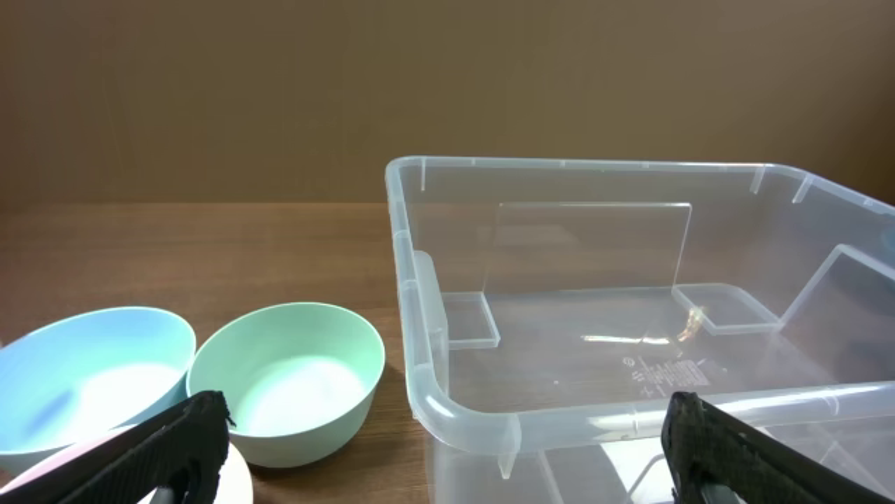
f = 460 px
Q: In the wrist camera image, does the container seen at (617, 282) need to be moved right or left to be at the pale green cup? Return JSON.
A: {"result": "left"}
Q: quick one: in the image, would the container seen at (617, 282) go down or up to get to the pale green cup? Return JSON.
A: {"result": "down"}
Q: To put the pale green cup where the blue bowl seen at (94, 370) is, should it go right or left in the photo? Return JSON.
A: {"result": "left"}
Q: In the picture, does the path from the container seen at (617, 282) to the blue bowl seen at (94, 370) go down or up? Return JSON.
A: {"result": "down"}
